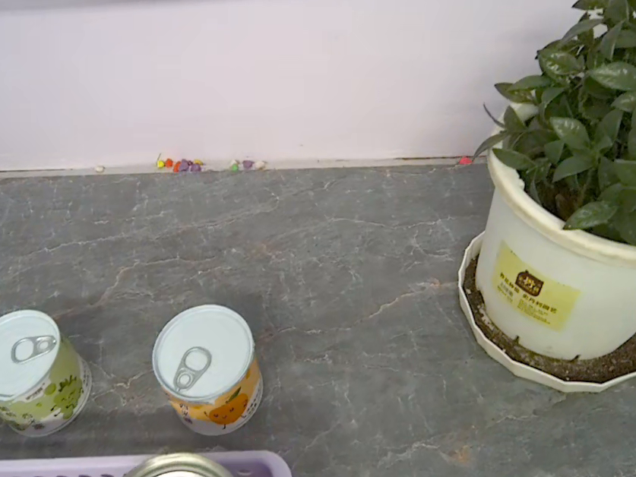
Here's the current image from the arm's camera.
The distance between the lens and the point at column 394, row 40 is 20 inches.
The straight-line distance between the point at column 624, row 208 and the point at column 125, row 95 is 18 inches.
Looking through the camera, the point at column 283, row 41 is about 20 inches away.
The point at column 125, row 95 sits 21 inches from the camera.
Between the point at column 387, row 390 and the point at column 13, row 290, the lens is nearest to the point at column 387, row 390.
